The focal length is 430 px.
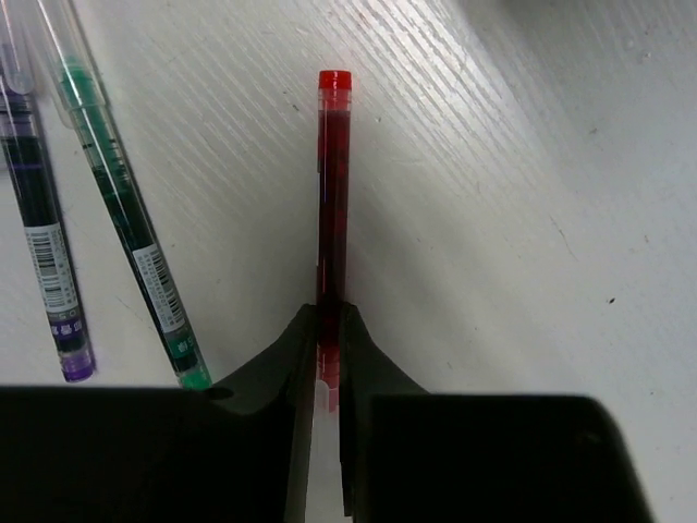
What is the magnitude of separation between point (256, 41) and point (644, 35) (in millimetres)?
110

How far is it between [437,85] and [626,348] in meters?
0.114

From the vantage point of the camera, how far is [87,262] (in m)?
0.145

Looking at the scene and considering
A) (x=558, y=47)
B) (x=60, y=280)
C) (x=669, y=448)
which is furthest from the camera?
(x=669, y=448)

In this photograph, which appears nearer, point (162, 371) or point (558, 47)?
point (558, 47)

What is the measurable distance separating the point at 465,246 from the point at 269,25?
8.9 centimetres

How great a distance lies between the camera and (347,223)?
0.139m

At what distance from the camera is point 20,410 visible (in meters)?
0.032

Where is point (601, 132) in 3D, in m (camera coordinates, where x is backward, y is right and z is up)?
(-0.128, 0.077, 0.041)

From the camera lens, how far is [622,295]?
0.145 metres

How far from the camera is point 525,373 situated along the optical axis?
15.6 cm

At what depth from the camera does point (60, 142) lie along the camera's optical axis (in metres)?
0.132

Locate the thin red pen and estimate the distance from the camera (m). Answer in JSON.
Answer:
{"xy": [333, 185], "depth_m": 0.133}

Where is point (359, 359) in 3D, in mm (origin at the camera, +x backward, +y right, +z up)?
(-96, 2, -20)

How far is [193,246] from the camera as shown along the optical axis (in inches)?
5.62

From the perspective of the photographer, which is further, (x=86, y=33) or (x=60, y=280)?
(x=60, y=280)

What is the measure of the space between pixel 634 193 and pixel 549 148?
3.2 centimetres

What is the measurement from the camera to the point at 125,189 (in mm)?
132
